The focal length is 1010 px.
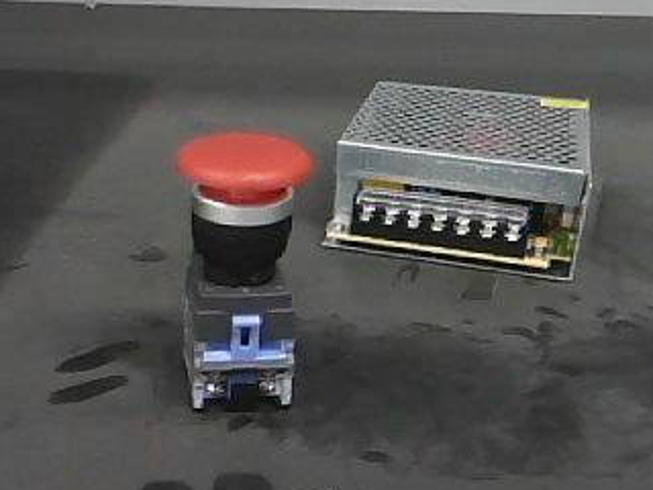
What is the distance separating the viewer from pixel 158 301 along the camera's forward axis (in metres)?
0.363

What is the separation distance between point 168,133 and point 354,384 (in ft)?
0.884

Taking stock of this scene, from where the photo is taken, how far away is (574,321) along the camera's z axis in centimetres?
37.4

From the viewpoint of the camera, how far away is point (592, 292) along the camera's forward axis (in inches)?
15.57

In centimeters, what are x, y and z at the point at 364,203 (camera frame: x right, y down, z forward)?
(1.5, -1.7, 41.2)

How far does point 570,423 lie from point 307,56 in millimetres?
469

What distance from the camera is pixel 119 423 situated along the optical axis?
289mm

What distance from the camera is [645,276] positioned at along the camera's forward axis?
1.357ft

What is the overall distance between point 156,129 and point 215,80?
0.113m

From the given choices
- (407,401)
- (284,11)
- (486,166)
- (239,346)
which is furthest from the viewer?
(284,11)

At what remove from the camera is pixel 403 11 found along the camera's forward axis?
900 mm

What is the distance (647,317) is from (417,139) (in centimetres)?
11.5

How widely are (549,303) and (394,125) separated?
10.8 centimetres

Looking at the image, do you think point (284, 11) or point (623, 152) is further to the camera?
point (284, 11)

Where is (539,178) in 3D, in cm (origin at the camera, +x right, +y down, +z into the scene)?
(8.1, -2.5, 40.6)

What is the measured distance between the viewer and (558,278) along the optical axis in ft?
1.324

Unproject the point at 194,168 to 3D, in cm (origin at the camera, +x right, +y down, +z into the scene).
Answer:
(-3.6, -2.1, 27.8)

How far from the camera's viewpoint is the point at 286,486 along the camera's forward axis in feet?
0.880

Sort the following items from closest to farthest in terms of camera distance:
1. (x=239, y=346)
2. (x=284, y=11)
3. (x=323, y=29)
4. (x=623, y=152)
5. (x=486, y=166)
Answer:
(x=239, y=346) → (x=486, y=166) → (x=623, y=152) → (x=323, y=29) → (x=284, y=11)

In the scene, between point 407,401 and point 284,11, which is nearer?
point 407,401

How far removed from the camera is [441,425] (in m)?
0.303

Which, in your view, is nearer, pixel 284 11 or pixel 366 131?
pixel 366 131

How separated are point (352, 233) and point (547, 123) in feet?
0.354
